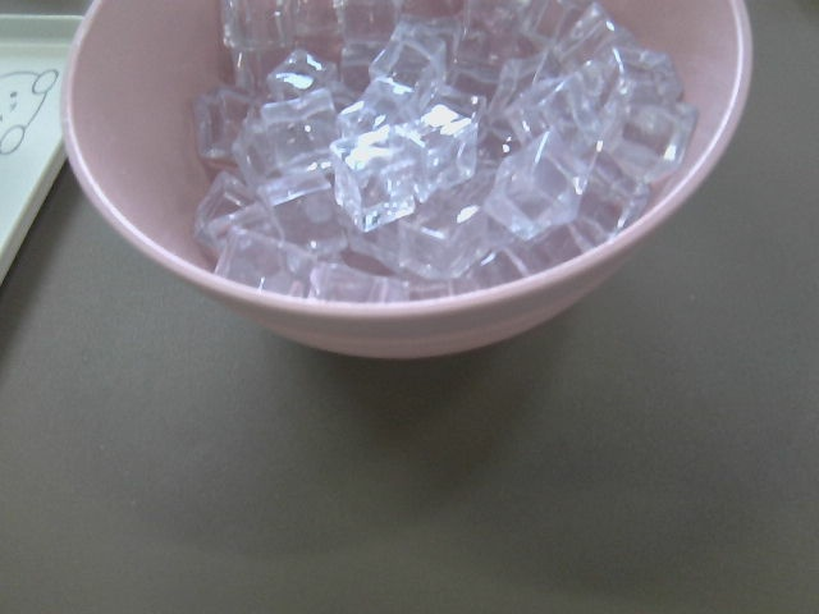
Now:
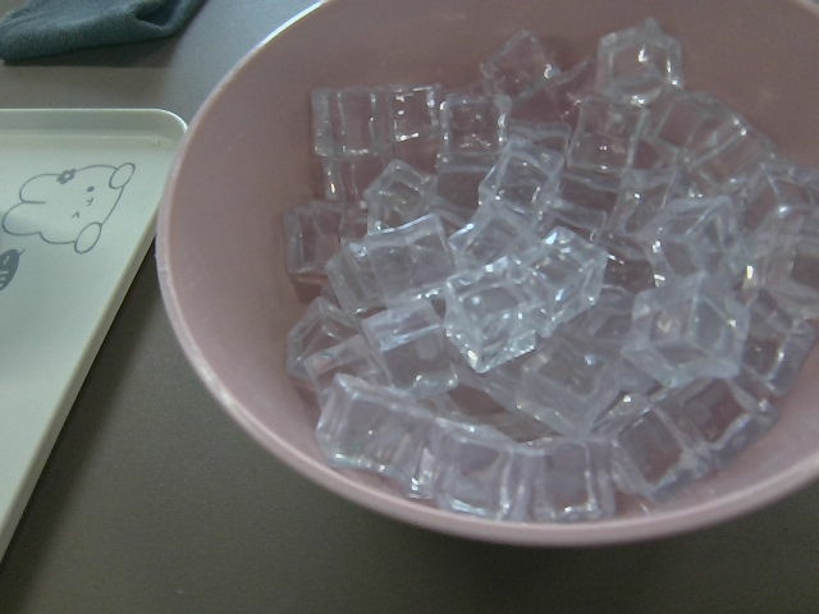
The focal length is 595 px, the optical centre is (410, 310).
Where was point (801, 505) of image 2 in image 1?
[663, 266]
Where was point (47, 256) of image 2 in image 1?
out of view
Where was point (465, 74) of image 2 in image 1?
out of view
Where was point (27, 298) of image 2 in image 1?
out of view
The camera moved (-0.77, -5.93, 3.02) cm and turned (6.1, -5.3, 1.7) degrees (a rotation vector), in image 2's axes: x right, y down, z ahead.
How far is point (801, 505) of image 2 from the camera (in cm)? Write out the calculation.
In image 1: (663, 266)
Lens distortion: small
Corrected for the turn = (663, 266) rotated by (-6.1, 5.3, -1.7) degrees = (729, 320)
Shift in y = 320 − 505 = -185 px
Pixels from centre = 320 − 310 = 10 px
Depth = (focal length × move down − pixels from centre × move ahead) ÷ shift = (595 × (-5.93) − 10 × 3.02) ÷ (-185) = (-3528.35 − 30.2) ÷ (-185) = -3558.55 ÷ (-185) = 19.2 cm
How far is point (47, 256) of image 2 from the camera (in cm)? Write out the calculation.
In image 1: out of view, so can't triangulate
Estimated depth ≈ 29.1 cm
